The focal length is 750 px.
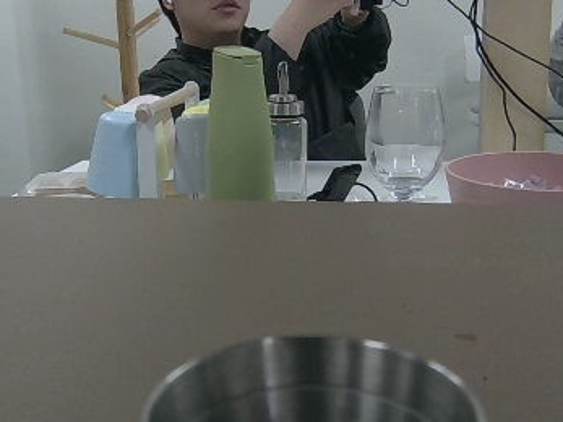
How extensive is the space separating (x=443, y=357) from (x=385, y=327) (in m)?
0.045

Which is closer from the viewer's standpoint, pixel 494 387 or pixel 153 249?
pixel 494 387

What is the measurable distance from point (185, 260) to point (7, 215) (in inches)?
8.32

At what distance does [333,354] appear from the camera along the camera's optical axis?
12.7 centimetres

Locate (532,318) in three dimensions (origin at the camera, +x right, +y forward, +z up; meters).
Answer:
(0.138, 0.420, -0.059)

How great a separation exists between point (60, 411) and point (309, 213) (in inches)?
13.28

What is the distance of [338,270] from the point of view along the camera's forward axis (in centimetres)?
50.1

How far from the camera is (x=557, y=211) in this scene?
62.6 centimetres

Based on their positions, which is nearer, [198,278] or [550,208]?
[198,278]

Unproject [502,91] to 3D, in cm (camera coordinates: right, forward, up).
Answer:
(34.6, 119.4, 18.8)

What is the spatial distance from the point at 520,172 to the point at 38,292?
23.96 inches

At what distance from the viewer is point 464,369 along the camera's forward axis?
1.198 feet

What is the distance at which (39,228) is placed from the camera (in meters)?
0.609

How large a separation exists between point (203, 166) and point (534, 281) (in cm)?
40.1

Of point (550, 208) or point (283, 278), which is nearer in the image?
point (283, 278)

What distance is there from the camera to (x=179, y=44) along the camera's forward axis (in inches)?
58.54

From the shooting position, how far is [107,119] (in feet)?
2.648

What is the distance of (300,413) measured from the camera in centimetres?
12.5

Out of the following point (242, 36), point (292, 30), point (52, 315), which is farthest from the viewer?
point (242, 36)

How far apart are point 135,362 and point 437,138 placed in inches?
16.97

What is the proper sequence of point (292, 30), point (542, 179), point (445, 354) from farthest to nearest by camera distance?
1. point (292, 30)
2. point (542, 179)
3. point (445, 354)

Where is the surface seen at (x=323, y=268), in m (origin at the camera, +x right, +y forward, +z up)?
(0.028, 0.505, -0.038)

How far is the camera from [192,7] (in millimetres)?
1400
